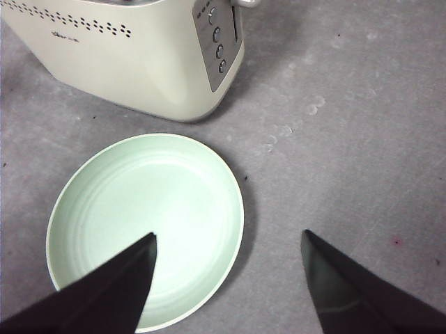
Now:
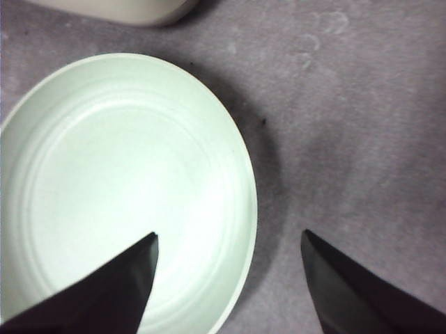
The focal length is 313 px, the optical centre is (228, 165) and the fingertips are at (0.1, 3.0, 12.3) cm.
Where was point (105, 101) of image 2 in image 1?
[148, 160]
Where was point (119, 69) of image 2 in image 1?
[162, 142]
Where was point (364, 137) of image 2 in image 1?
[299, 188]
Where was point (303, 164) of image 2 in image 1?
[268, 201]
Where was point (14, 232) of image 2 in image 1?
[71, 240]
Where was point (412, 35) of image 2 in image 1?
[323, 140]
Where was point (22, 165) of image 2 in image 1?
[84, 196]
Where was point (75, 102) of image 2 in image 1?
[128, 160]
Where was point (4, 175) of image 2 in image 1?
[70, 202]
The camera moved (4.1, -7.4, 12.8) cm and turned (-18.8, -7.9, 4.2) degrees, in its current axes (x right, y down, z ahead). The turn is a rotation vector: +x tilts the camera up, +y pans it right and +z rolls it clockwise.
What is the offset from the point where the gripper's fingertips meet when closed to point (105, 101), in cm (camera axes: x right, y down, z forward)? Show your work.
Same point in image 1: (148, 160)
Lens distortion: small
Corrected for the turn = (148, 160) rotated by (18.8, 7.9, -4.2) degrees = (186, 59)
Disparity in x = 186 - 105 = 81 px
Pixels from centre = 186 - 228 = -42 px
Depth = (focal length * move right - pixels from centre * move ahead) / disparity = (313 * 4.1 - (-42) * 12.8) / 81 = (1283.3 - (-537.6)) / 81 = 1820.9 / 81 = 22.5 cm
Right of the camera = (x - centre x) * depth / focal length = (105 - 228) * 22.5 / 313 = -8.8 cm
Down from the camera = (y - centre y) * depth / focal length = (101 - 165) * 22.5 / 313 = -4.6 cm
From the fingertips = (right, down, depth) - fingertips = (-8.8, -4.6, 22.5) - (0.1, 3.0, 12.3) = (-8.9, -7.6, 10.2) cm
Between the fingers? no
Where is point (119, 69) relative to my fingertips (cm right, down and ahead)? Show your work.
Same point in image 1: (162, 142)
Lens distortion: small
Corrected for the turn = (162, 142) rotated by (18.8, 7.9, -4.2) degrees = (197, 38)
Disparity in x = 197 - 119 = 78 px
Pixels from centre = 197 - 228 = -31 px
Depth = (focal length * move right - pixels from centre * move ahead) / disparity = (313 * 4.1 - (-31) * 12.8) / 78 = (1283.3 - (-396.8)) / 78 = 1680.1 / 78 = 21.5 cm
Right of the camera = (x - centre x) * depth / focal length = (119 - 228) * 21.5 / 313 = -7.5 cm
Down from the camera = (y - centre y) * depth / focal length = (69 - 165) * 21.5 / 313 = -6.6 cm
From the fingertips = (right, down, depth) - fingertips = (-7.5, -6.6, 21.5) - (0.1, 3.0, 12.3) = (-7.6, -9.6, 9.2) cm
Between the fingers? no
